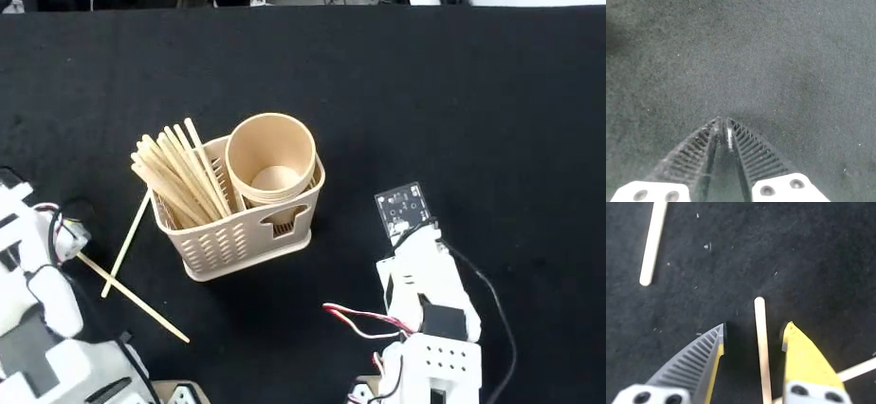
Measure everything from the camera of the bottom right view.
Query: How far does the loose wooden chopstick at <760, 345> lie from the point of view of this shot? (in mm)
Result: Its depth is about 122 millimetres.
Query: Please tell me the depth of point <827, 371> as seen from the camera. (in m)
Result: About 0.086 metres.
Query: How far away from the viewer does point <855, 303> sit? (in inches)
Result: Around 4.6 inches.
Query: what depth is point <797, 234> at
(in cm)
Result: About 10.6 centimetres from the camera.
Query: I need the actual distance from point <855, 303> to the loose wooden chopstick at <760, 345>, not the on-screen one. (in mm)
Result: Roughly 63 millimetres in a straight line.
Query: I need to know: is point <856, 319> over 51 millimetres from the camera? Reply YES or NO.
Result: YES
